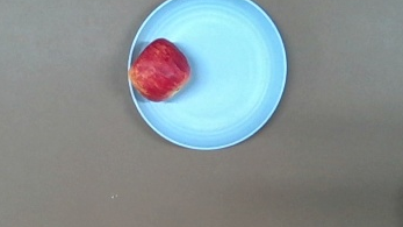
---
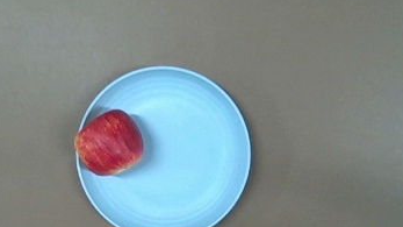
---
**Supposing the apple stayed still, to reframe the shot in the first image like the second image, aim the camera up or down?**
Up.

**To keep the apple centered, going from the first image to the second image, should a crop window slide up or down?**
Down.

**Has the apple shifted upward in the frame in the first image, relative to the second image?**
Yes.

